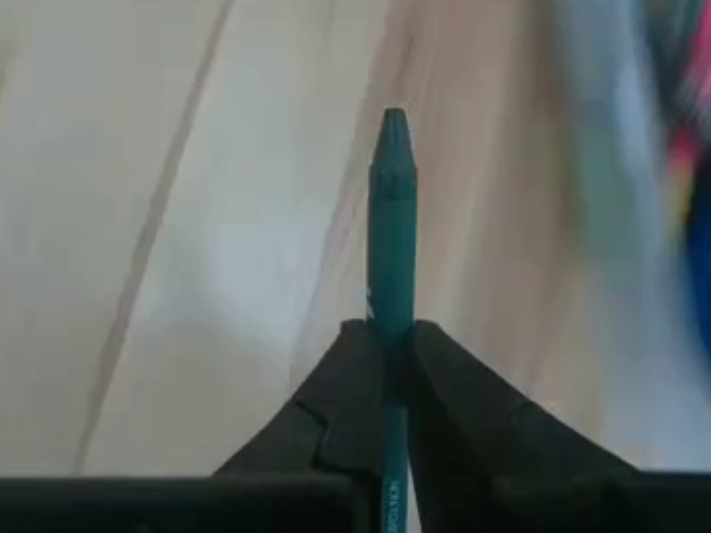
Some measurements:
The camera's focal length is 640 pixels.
### How far is the point at (546, 191) located from the teal crayon @ (392, 240)?
Best guess: 12.1cm.

### Check: the teal crayon @ (392, 240) nearer than 4cm to camera? Reply YES or NO.
NO.

### Can you tell me which is farther away, the point at (668, 437) or the point at (174, 103)?
The point at (668, 437).

